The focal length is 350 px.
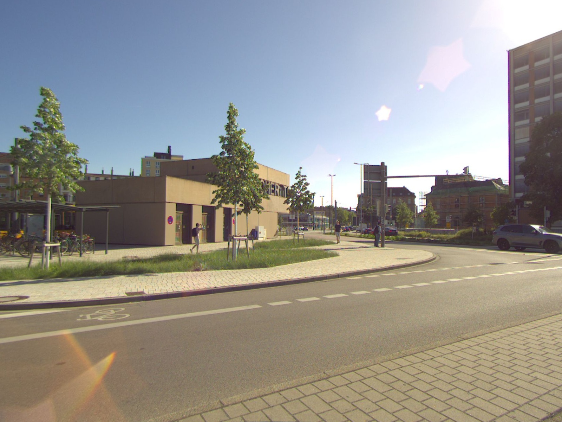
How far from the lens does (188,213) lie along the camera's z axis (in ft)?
84.2

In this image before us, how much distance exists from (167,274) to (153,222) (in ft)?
46.7

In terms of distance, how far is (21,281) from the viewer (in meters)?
8.69

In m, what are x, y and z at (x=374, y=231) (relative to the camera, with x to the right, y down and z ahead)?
(6.92, 1.42, 25.66)

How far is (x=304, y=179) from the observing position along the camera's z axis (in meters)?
26.8

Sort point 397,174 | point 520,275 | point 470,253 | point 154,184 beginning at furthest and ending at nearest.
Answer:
point 397,174 → point 154,184 → point 470,253 → point 520,275

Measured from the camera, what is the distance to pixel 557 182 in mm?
45351

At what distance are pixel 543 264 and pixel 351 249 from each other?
893 cm

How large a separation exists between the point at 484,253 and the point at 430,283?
11.3 m

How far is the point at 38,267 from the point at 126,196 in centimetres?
1453

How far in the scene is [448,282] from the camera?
8544 mm

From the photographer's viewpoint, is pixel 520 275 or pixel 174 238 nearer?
pixel 520 275

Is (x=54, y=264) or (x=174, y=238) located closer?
(x=54, y=264)

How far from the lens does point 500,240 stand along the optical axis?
24464 mm

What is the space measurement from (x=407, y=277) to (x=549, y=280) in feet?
11.2

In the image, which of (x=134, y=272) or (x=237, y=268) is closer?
(x=134, y=272)

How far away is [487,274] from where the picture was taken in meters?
9.99

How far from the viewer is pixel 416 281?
345 inches

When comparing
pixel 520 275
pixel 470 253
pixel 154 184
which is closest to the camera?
pixel 520 275

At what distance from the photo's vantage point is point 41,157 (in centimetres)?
1065

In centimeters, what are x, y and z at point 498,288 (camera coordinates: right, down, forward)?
(489, 167, 786)

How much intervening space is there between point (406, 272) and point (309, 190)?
16.9 m

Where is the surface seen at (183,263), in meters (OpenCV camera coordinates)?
(-3.34, 1.73, 11.79)
